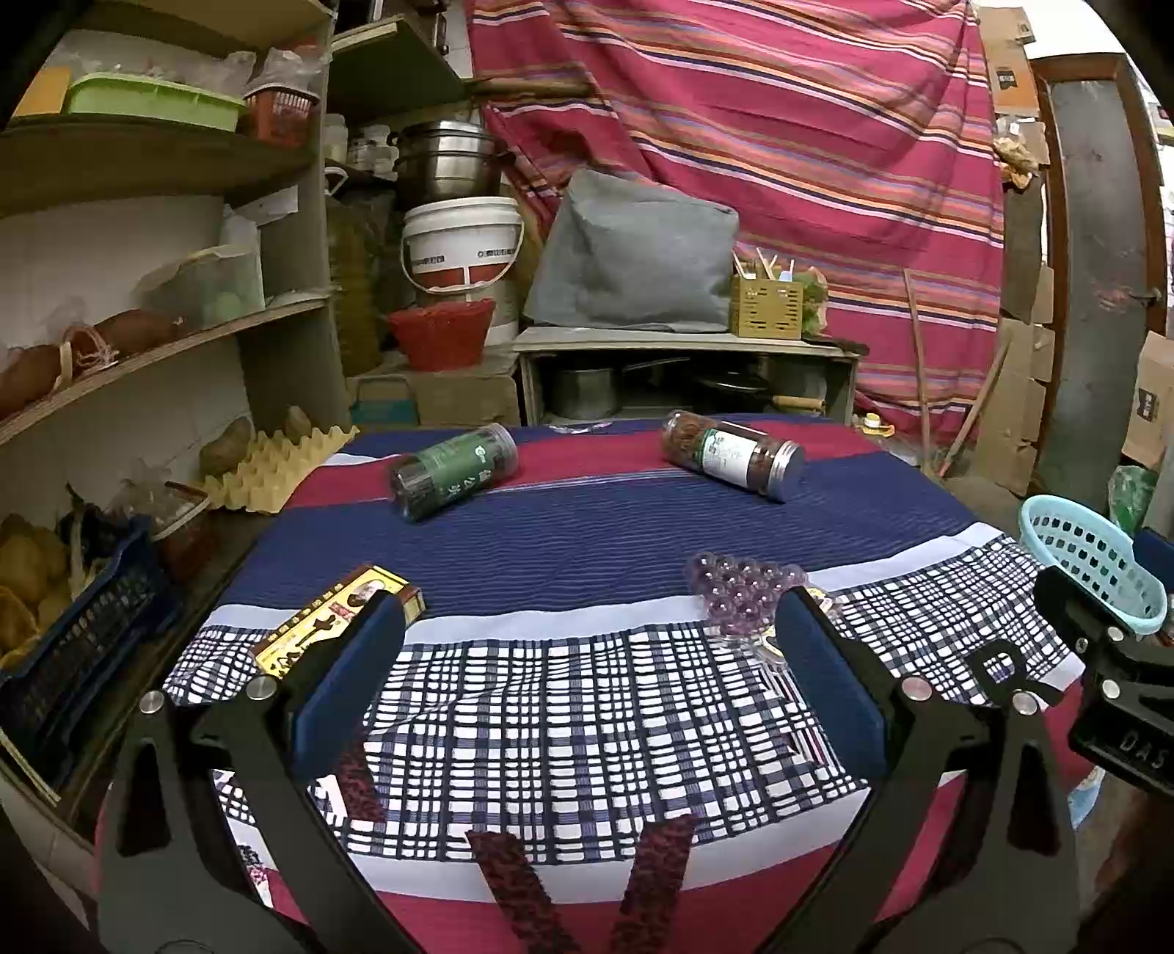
I'm about to grab the thing at x=734, y=455. How wide is it?
Answer: 5.7 cm
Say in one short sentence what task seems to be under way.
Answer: A two-jawed gripper seems to be getting ready to pick up or arrange items on a cloth-covered table.
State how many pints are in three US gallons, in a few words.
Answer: 24 US pints.
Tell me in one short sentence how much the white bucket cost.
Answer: I can't tell what the white bucket cost from a photo.
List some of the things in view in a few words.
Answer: Two jars, a small box, purple balls, a bucket, baskets, shelves, a striped cloth.
